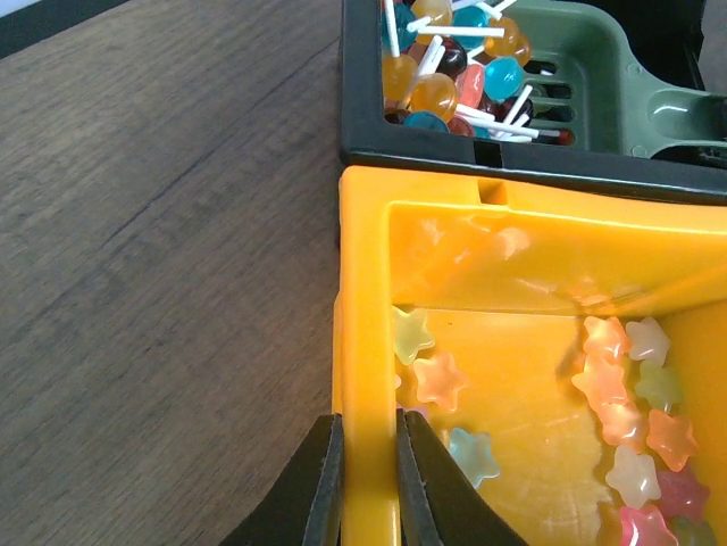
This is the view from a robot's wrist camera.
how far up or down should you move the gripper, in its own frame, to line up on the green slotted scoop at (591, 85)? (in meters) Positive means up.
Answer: 0.067
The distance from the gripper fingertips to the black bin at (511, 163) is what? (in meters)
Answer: 0.072
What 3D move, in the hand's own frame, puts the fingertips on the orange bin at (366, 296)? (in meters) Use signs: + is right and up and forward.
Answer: -0.001, 0.030, 0.009
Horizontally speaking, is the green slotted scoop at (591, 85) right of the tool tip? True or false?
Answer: True.
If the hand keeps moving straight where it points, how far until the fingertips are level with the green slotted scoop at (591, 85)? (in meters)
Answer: 0.119
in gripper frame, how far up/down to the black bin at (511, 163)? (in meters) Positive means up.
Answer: 0.051
